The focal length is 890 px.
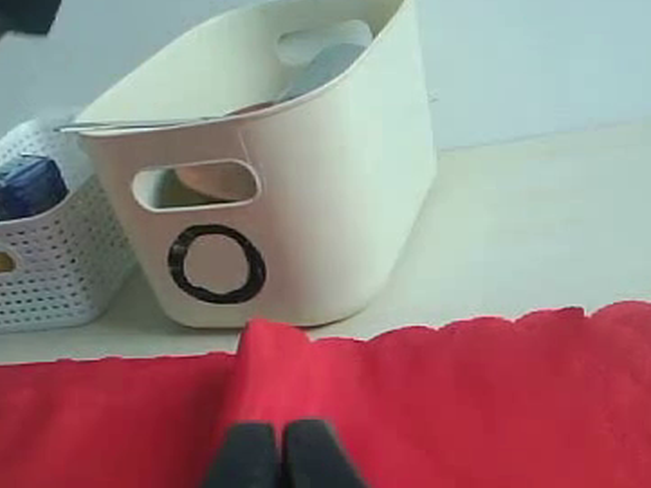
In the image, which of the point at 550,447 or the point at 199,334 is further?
the point at 199,334

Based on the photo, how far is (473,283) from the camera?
0.54 m

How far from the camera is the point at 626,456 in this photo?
334 millimetres

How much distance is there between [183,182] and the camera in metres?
0.53

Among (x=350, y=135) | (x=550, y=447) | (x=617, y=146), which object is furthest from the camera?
(x=617, y=146)

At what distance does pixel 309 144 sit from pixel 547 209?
0.643ft

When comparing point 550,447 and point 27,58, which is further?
point 27,58

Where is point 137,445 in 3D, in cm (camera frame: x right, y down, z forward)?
(-9.3, 10.1, 43.8)

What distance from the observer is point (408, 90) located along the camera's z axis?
585 millimetres

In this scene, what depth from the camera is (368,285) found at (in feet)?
1.77

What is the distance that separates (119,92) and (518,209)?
0.27 metres

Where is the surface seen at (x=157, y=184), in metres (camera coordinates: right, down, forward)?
(-0.101, -0.036, 0.527)

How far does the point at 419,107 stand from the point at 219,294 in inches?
7.56

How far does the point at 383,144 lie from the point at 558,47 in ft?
0.62

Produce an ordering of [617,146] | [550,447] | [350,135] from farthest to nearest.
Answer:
[617,146], [350,135], [550,447]

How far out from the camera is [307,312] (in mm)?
531

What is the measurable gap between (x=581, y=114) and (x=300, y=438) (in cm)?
60.6

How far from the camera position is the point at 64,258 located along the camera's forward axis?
577 mm

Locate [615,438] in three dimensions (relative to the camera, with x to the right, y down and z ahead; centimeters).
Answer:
(10.8, 7.3, 34.3)

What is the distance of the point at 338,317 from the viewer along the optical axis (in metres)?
0.54

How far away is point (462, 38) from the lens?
0.66 m

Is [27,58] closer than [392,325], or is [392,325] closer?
[392,325]

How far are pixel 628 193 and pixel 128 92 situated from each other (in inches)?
12.83
